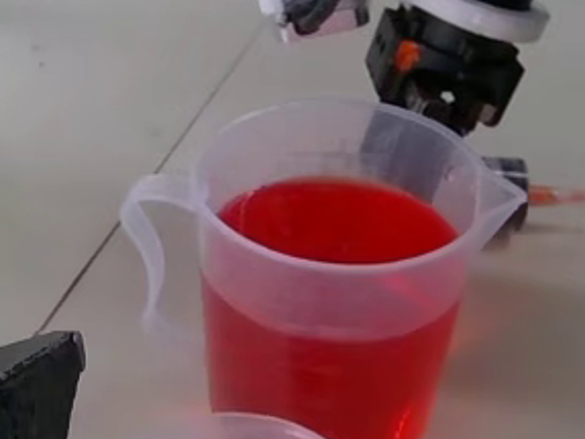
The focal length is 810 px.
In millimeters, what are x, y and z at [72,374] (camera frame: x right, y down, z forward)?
(-27, 19, 95)

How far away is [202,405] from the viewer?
0.30 metres

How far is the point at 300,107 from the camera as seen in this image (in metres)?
0.29

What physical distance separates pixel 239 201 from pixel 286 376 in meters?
0.06

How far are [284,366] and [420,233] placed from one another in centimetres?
6.8

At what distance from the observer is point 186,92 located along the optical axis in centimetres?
49.6

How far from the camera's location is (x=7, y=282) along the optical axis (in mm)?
352

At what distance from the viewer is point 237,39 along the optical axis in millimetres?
558

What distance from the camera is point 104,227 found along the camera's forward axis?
1.265 ft

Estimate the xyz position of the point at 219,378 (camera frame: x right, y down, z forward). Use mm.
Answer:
(-26, 56, 277)

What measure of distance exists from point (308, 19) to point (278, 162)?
72mm

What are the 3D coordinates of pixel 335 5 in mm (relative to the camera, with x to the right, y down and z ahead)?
(17, -84, 329)

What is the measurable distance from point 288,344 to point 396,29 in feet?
0.49

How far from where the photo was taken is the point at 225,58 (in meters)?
0.54

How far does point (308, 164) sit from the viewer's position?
293 mm

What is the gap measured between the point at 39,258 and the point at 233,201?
0.13 metres

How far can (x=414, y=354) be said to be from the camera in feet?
0.84

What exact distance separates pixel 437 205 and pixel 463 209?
0.040 feet
